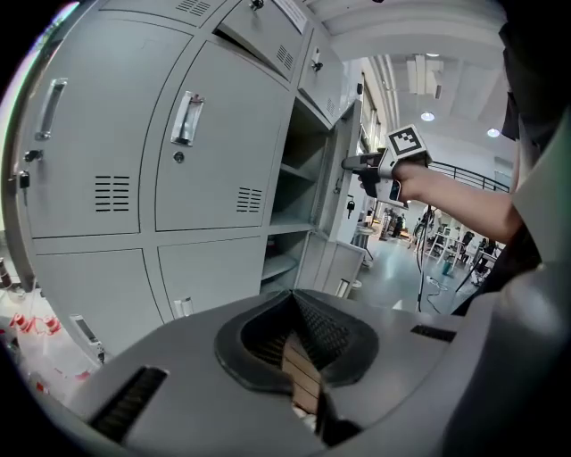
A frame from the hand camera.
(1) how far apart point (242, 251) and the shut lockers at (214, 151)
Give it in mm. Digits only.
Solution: 259
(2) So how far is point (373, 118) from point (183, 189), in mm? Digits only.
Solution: 5585
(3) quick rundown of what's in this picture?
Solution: A fisheye view from a gripper facing a bank of grey metal lockers, with one open to show shelves, while a person's arm on the right holds a device with a marker cube near the open door, and a bright workspace sits behind.
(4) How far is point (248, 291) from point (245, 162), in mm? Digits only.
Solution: 403
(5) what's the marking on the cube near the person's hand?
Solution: It has a black and white square-patterned marker, like a fiducial tag.
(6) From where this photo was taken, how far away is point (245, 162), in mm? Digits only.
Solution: 294
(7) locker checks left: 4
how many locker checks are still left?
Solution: There are 4 locker checks left.
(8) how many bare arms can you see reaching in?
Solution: One bare arm is visible, coming in from the right.
